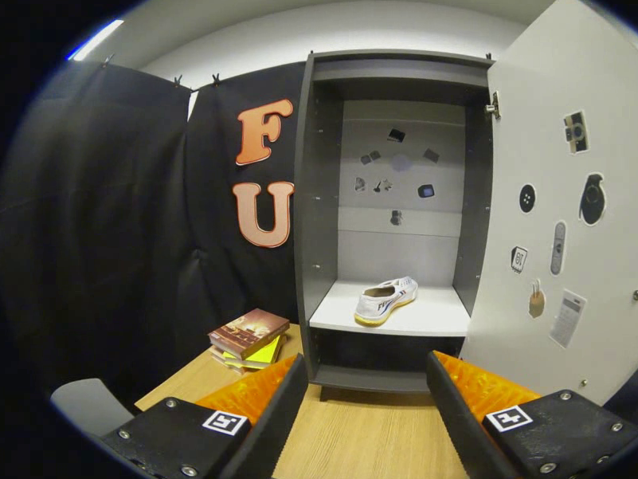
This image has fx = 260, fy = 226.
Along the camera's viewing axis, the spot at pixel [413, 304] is 56.5cm out.
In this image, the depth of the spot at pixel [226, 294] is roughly 111.9cm.
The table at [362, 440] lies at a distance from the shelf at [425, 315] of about 38.7cm.
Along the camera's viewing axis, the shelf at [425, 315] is 50.7cm out.
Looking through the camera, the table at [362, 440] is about 42.4cm away.
